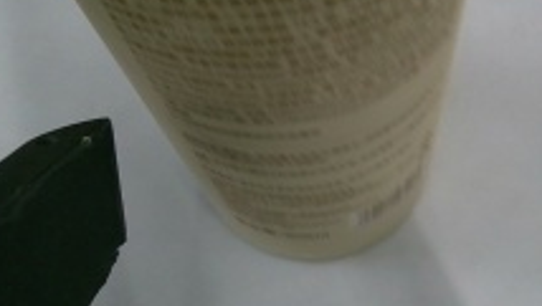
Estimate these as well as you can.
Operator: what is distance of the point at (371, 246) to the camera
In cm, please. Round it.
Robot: 18 cm
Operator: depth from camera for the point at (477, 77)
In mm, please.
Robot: 199 mm
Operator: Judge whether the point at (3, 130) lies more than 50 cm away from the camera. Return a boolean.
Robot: False
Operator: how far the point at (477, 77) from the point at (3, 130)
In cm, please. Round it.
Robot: 18 cm
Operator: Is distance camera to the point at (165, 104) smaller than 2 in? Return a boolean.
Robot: False
